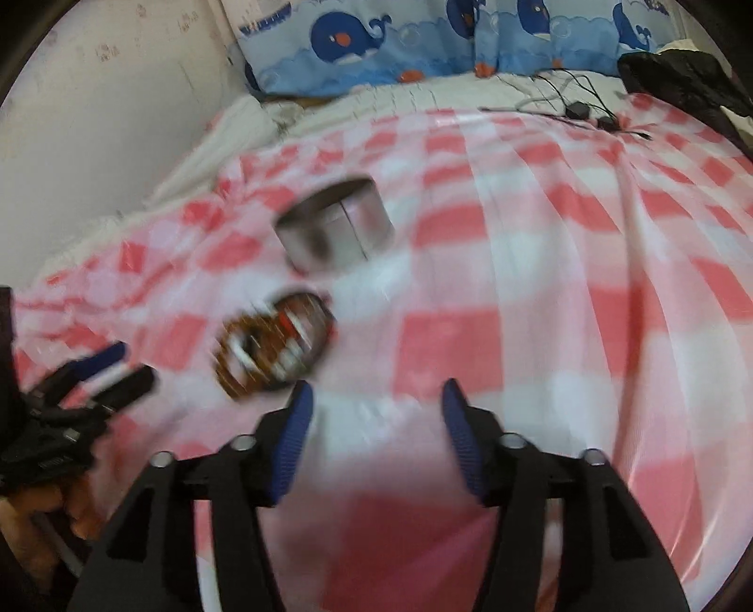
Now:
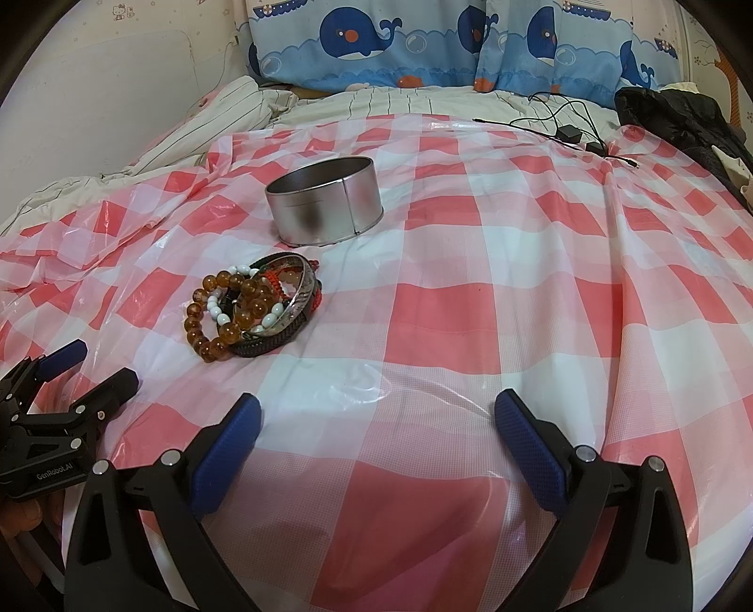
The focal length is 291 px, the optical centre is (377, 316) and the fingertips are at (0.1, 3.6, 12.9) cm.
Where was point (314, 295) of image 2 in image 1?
[327, 331]
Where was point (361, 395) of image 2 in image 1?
[372, 425]
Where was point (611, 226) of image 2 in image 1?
[627, 217]
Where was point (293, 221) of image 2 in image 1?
[304, 251]
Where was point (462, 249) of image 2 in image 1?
[469, 265]
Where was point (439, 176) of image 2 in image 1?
[446, 182]
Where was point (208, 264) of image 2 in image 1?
[228, 304]
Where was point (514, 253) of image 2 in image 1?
[522, 265]
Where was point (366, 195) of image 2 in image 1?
[371, 217]
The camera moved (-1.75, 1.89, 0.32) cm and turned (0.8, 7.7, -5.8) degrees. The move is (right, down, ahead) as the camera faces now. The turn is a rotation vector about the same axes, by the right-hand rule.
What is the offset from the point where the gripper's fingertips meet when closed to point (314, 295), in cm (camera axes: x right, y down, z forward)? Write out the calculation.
In image 1: (327, 331)
Lens distortion: small
Corrected for the turn = (327, 331) rotated by (-0.8, -7.7, 5.8) degrees = (284, 328)
Parallax in y = 328 − 295 = 33 px
Pixels from centre = 328 − 316 = 12 px
Depth = (focal length × move down − pixels from centre × move ahead) ÷ parallax = (291 × 1.89 − 12 × 0.32) ÷ 33 = (549.99 − 3.84) ÷ 33 = 546.15 ÷ 33 = 16.6 cm
Right of the camera = (x − centre x) × depth ÷ focal length = (314 − 377) × 16.6 ÷ 291 = -3.6 cm
Down from the camera = (y − centre y) × depth ÷ focal length = (295 − 316) × 16.6 ÷ 291 = -1.2 cm
From the fingertips = (right, down, depth) − fingertips = (-3.6, -1.2, 16.6) − (0.1, 3.6, 12.9) = (-3.7, -4.8, 3.7) cm
If I closed now, would that point be between the fingertips? no
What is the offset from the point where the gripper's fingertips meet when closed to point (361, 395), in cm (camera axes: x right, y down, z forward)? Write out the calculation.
In image 1: (372, 425)
Lens distortion: small
Corrected for the turn = (372, 425) rotated by (-0.8, -7.7, 5.8) degrees = (321, 428)
Parallax in x = 321 − 361 = -40 px
Pixels from centre = 321 − 377 = -56 px
Depth = (focal length × move right − pixels from centre × move ahead) ÷ parallax = (291 × (-1.75) − (-56) × 0.32) ÷ (-40) = (-509.25 − (-17.92)) ÷ (-40) = -491.33 ÷ (-40) = 12.3 cm
Right of the camera = (x − centre x) × depth ÷ focal length = (361 − 377) × 12.3 ÷ 291 = -0.7 cm
Down from the camera = (y − centre y) × depth ÷ focal length = (395 − 316) × 12.3 ÷ 291 = 3.3 cm
From the fingertips = (right, down, depth) − fingertips = (-0.7, 3.3, 12.3) − (0.1, 3.6, 12.9) = (-0.8, -0.3, -0.6) cm
If I closed now, would that point be between the fingertips? yes
